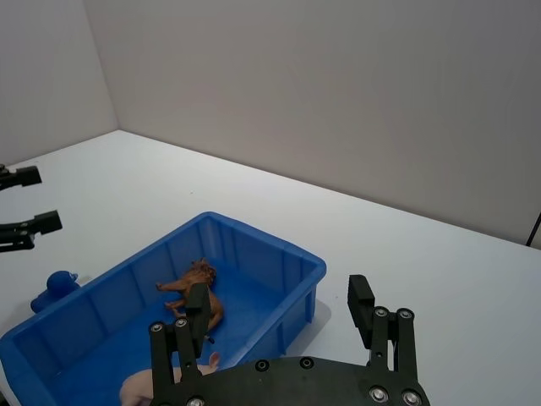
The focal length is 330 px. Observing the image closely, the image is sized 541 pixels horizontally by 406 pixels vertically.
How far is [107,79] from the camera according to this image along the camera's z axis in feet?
2.842

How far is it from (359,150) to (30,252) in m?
0.525

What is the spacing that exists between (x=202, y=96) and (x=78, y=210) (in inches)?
12.66

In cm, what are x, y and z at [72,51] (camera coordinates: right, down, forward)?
(-46.1, -35.6, 77.1)

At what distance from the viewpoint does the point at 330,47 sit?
19.14 inches

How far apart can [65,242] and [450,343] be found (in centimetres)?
53.0

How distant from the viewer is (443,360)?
0.310 metres

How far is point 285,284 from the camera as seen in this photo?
1.227 feet

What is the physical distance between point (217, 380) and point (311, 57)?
19.62 inches

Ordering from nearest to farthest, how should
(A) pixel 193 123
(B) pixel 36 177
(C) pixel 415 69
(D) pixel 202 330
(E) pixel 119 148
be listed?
1. (D) pixel 202 330
2. (B) pixel 36 177
3. (C) pixel 415 69
4. (A) pixel 193 123
5. (E) pixel 119 148

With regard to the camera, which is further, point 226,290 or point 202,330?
point 226,290

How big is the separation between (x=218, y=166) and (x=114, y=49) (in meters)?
0.409

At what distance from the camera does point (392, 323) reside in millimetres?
147

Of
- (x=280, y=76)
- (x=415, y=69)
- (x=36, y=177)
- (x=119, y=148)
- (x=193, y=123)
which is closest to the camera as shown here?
(x=36, y=177)

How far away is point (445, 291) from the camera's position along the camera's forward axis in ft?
1.249

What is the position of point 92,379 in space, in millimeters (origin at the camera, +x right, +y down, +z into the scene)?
(-166, 165, 309)

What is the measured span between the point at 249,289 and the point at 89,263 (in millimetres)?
242

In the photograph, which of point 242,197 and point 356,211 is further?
point 242,197

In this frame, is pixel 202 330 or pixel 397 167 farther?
pixel 397 167

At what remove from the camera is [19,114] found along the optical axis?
0.739 metres

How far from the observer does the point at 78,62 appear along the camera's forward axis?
0.788 m

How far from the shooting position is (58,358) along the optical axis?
0.310 meters

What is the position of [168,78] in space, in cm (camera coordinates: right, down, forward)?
(-21.8, -27.1, 71.8)
